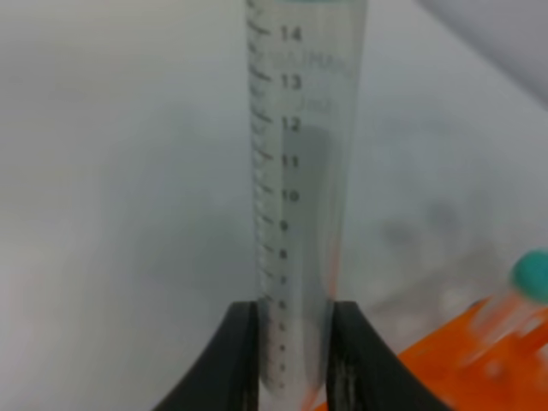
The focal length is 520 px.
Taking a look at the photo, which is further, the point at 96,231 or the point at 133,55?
the point at 133,55

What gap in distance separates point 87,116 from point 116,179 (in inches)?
2.32

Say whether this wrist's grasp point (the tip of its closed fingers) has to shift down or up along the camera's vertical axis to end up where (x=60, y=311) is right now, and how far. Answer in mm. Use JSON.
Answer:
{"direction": "down", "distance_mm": 29}

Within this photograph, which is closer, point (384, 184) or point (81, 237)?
point (81, 237)

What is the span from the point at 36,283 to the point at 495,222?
29.8 cm

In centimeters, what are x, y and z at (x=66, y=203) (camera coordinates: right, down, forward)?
(-13.2, -0.2, 33.1)

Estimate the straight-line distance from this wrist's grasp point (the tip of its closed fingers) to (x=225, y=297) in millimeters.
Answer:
195

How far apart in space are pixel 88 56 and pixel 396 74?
0.25 m

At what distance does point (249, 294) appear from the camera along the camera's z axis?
0.31 m

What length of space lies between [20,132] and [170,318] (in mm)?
170

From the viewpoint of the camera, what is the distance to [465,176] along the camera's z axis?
15.16 inches

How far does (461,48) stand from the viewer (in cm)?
46.8

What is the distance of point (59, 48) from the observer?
15.87 inches

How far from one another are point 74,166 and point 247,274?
137mm

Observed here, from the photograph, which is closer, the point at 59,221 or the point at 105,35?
the point at 59,221

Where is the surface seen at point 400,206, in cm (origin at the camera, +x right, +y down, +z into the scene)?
(8.6, 0.1, 36.3)

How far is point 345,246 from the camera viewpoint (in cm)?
34.0

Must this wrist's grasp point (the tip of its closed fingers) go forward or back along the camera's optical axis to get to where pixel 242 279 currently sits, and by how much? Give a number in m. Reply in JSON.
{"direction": "forward", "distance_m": 0.198}

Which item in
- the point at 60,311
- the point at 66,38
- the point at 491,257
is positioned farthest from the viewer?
the point at 66,38

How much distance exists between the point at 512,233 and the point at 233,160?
0.654 ft

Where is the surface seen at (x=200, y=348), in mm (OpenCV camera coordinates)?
(-42, 80, 293)

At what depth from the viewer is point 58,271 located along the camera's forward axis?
30.7 centimetres

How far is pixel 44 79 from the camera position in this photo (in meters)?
0.38

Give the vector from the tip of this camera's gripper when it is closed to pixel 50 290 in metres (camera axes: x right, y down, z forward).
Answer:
(-0.131, 0.018, 0.180)

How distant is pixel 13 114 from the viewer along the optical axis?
0.36 m

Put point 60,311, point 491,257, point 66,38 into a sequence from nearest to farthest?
point 60,311
point 491,257
point 66,38
